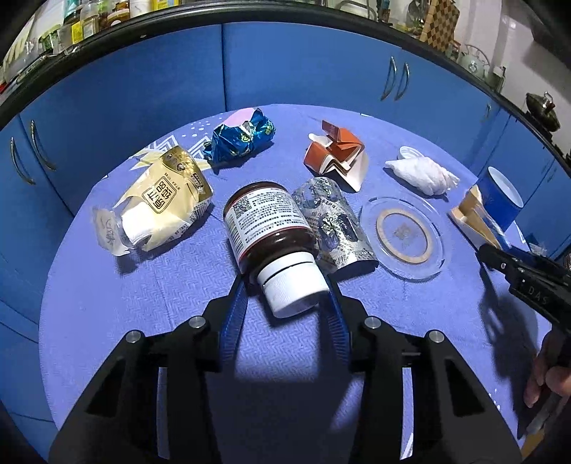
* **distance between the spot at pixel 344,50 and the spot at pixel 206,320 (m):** 0.434
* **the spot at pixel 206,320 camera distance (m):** 0.077
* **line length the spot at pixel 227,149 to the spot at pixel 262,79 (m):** 0.204
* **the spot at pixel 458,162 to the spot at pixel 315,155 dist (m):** 0.272
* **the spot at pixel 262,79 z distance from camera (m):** 0.294
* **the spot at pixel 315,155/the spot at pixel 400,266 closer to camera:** spot at pixel 400,266
